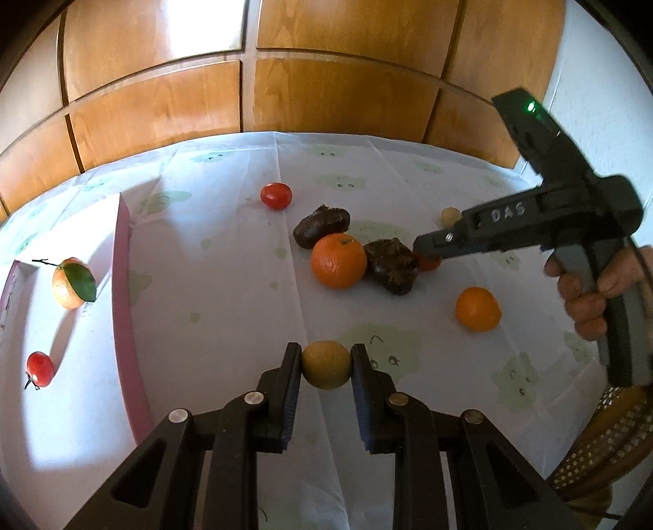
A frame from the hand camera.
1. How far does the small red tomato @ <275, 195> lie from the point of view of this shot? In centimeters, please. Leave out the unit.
22.0
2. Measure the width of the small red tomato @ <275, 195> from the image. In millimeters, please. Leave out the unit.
30
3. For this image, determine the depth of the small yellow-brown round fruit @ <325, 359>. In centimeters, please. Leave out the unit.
10.2
